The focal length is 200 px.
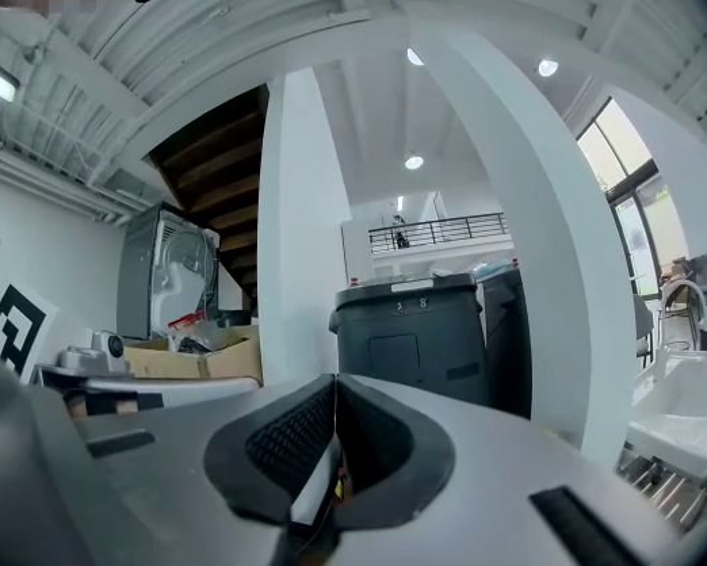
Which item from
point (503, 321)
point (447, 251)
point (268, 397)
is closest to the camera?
point (268, 397)

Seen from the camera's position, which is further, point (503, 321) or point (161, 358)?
point (503, 321)

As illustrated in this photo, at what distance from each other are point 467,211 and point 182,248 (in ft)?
21.388

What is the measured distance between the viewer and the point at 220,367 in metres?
0.451

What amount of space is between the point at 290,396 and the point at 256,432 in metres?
0.028

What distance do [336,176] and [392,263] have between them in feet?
11.980

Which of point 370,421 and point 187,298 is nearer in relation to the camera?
point 370,421

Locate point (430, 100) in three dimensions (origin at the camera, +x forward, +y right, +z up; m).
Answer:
(3.147, 1.623, 3.637)

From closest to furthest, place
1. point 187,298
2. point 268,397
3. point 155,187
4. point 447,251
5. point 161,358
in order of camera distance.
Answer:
point 268,397
point 161,358
point 187,298
point 155,187
point 447,251

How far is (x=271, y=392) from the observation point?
80 mm

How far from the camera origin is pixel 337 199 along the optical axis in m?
2.122

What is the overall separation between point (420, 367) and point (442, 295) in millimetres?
241

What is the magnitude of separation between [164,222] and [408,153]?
212.78 inches

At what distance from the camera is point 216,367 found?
1.432 feet

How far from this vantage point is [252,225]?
186.3 centimetres

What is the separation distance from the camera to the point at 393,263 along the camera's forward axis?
558.6 cm

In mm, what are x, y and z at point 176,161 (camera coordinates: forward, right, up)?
(1251, -1553, 1070)

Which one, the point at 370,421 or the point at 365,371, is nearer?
the point at 370,421

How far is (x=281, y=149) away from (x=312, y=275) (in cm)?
58.2

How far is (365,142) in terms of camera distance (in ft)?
14.016

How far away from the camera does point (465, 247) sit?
17.384ft

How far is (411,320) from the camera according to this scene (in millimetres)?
645

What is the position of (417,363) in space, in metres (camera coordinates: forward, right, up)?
(0.621, 0.206, -0.256)
